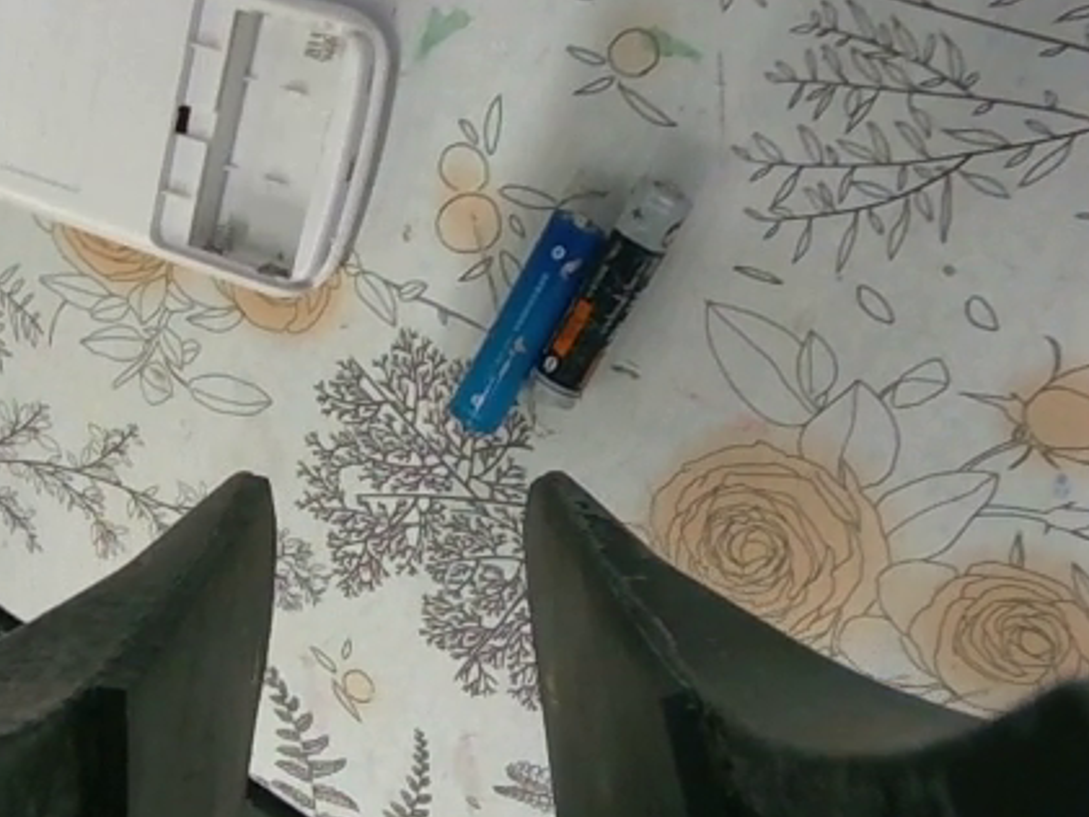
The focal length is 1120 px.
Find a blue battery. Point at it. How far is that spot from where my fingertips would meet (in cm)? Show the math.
Where the fingertips would meet: pixel (397, 499), depth ≈ 14.9 cm
Blue battery: pixel (565, 252), depth ≈ 19.0 cm
Forward = object depth - fingertip depth = 19.0 - 14.9 = 4.1 cm
Right of the fingertips ≈ 2.8 cm
Down from the fingertips ≈ -3.7 cm
Straight-line distance = √(forward² + right² + down²) = √(4.1² + 2.8² + (-3.7)²) = 6.2 cm
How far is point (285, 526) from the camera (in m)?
0.238
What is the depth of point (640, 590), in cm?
10.0
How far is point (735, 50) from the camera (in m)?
0.181
